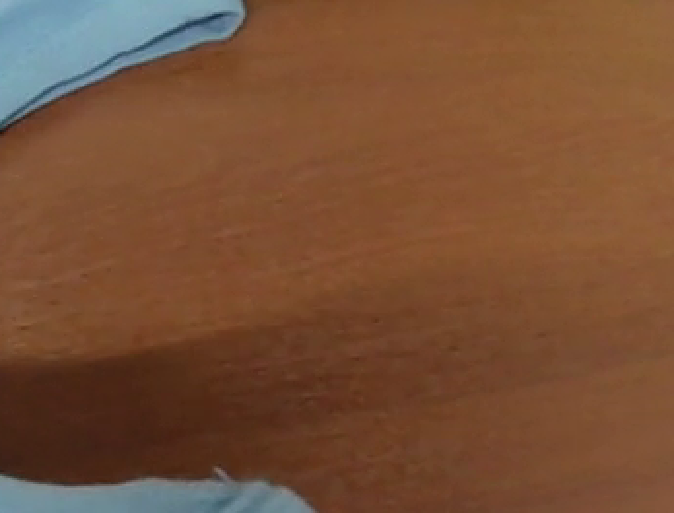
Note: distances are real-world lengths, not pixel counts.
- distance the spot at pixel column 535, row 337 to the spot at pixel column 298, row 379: 0.066 meters
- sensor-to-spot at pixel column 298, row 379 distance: 0.203 meters
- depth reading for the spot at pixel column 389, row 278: 0.217 meters
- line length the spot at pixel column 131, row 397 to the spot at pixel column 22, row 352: 0.031 meters
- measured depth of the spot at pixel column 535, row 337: 0.216 meters
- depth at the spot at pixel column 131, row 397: 0.196 meters
